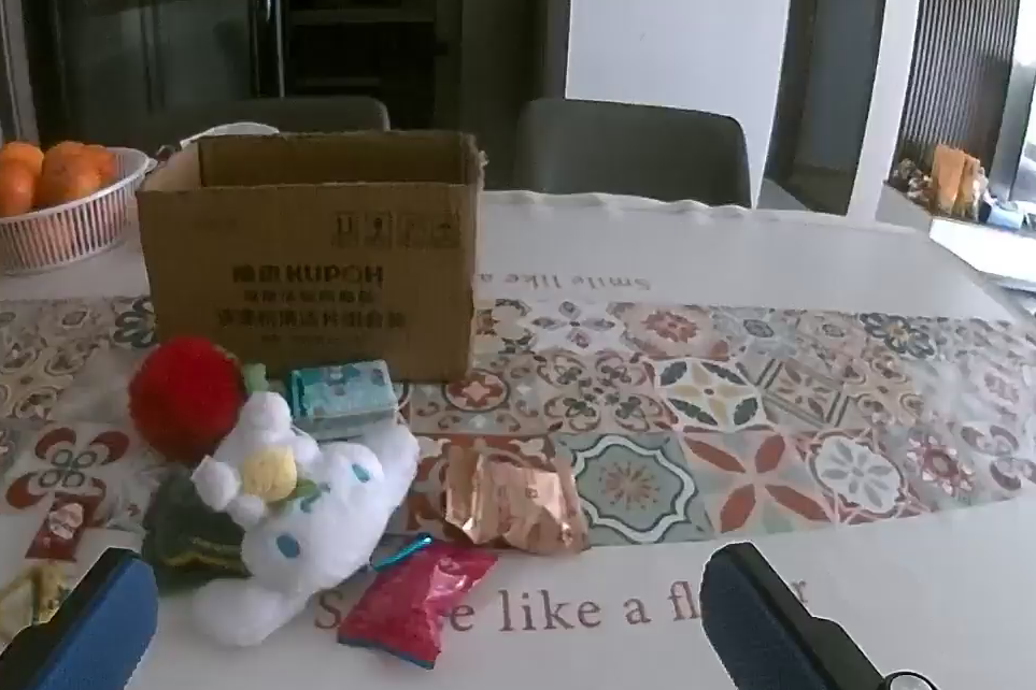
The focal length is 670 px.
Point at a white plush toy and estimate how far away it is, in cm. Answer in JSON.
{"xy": [311, 509], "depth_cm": 29.5}
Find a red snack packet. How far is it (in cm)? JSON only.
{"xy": [401, 606], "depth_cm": 30.2}
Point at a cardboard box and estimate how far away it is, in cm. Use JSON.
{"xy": [287, 247], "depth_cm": 42.5}
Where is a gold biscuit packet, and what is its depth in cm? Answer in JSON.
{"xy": [502, 500], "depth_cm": 35.3}
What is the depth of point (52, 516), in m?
0.342
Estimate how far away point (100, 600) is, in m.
0.088
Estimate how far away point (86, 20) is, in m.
1.515
